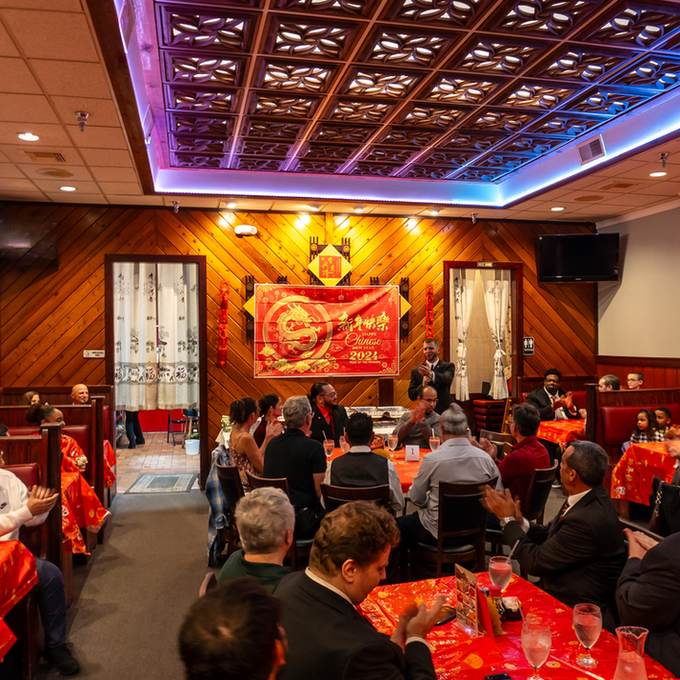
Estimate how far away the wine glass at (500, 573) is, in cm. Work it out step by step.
Opposite edges: (502, 555), (502, 590)
Real size ≈ 12.6 cm
Size in pixels = 590 − 555 = 35 px
Focal length ≈ 600 px
Depth = focal length × real size ÷ size in pixels = 600 × 12.6 ÷ 35 = 216.0 cm
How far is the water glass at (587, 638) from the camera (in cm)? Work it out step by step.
Opposite edges: (587, 603), (587, 668)
Real size ≈ 19.9 cm
Size in pixels = 668 − 603 = 65 px
Depth = focal length × real size ÷ size in pixels = 600 × 19.9 ÷ 65 = 183.7 cm
